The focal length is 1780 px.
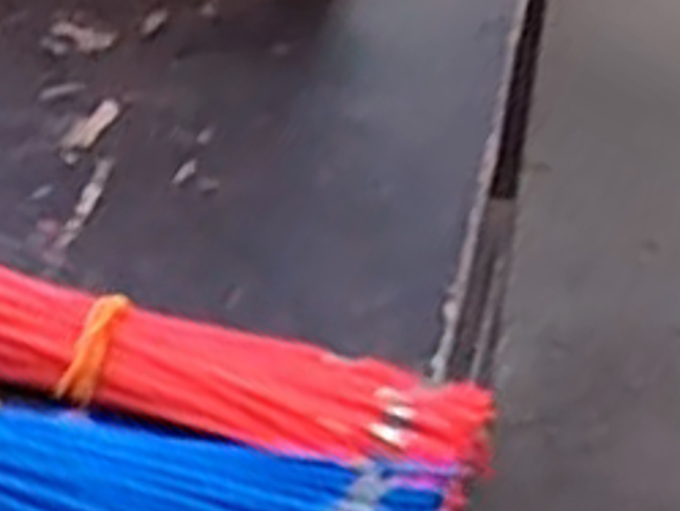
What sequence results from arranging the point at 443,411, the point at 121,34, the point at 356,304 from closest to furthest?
the point at 443,411 → the point at 356,304 → the point at 121,34

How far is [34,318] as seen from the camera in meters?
0.609

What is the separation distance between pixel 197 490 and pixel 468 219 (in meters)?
0.237

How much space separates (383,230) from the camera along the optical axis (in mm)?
719

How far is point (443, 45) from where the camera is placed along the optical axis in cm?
82.9

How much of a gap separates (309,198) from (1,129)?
0.134 meters

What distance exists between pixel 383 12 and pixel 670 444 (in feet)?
2.196

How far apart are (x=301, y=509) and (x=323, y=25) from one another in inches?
14.45

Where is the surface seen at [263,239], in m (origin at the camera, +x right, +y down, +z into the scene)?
(-0.031, -0.007, 0.711)

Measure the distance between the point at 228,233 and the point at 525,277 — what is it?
2.960 ft

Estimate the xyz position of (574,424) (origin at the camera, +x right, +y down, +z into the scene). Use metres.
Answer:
(0.187, 0.135, 1.428)

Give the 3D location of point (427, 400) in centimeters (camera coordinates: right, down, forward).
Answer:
(2.9, 4.8, 59.2)

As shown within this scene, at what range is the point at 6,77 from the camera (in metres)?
0.778

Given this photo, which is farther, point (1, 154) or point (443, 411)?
point (1, 154)

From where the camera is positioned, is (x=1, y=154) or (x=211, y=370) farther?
(x=1, y=154)

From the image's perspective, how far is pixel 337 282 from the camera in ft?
2.304

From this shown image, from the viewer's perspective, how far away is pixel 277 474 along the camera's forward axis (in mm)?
540

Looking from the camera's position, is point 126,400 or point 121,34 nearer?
point 126,400

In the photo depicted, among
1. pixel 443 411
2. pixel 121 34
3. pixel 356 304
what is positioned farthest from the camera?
pixel 121 34

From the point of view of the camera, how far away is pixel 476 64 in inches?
32.18

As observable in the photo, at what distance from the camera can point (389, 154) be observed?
0.757 m

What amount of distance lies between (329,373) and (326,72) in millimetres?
238

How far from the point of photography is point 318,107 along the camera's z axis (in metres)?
0.776
